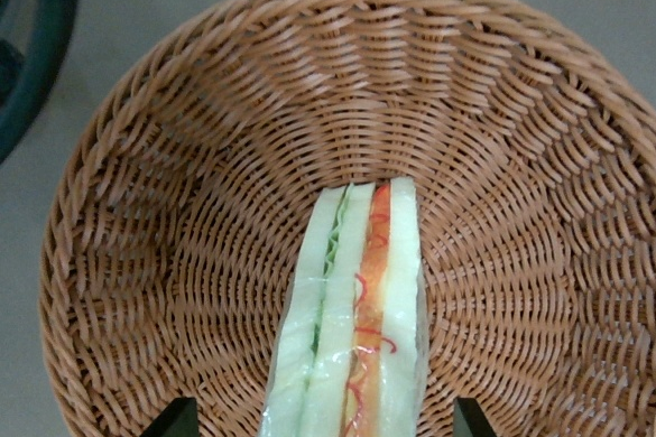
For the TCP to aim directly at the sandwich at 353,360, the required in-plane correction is 0.009 m right and 0.021 m up.
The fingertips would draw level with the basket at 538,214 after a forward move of 0.070 m.
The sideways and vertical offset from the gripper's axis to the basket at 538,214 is 0.103 m right and 0.067 m up.
